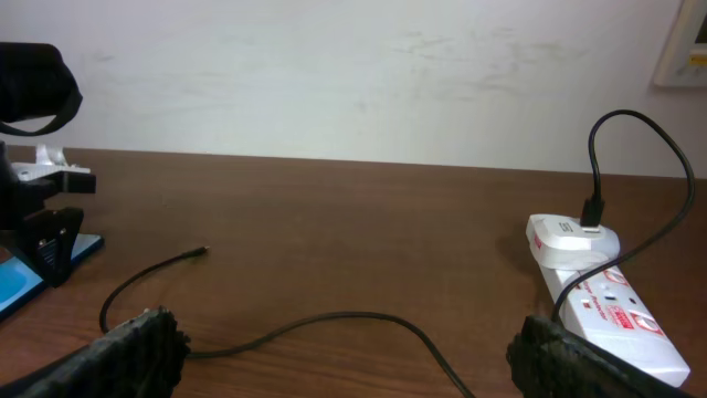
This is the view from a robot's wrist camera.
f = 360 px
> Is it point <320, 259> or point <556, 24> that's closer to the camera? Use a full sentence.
Out of point <320, 259> and point <556, 24>, closest to the camera is point <320, 259>.
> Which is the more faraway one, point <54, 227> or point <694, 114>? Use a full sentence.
Of the two, point <54, 227> and point <694, 114>, the farther is point <694, 114>.
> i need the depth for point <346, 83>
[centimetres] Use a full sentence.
Point <346, 83> has a depth from the camera of 57.9cm.
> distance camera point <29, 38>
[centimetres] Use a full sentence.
In camera coordinates, point <29, 38> has a depth of 63.1cm.
